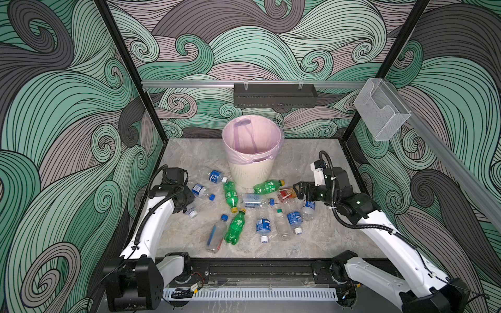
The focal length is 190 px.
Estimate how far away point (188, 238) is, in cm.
83.9
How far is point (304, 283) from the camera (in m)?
0.731
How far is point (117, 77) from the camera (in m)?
0.829
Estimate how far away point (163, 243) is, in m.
0.824
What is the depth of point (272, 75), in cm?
95.2
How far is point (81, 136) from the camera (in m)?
0.650
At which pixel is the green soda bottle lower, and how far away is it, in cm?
(236, 226), 81.4 cm
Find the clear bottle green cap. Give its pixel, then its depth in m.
(283, 229), 0.869 m
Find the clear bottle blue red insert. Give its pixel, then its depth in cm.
(215, 239), 83.5 cm
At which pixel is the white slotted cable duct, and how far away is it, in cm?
(225, 294), 71.2 cm
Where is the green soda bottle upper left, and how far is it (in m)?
(229, 186), 0.983 m
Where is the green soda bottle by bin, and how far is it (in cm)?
(269, 186), 94.6 cm
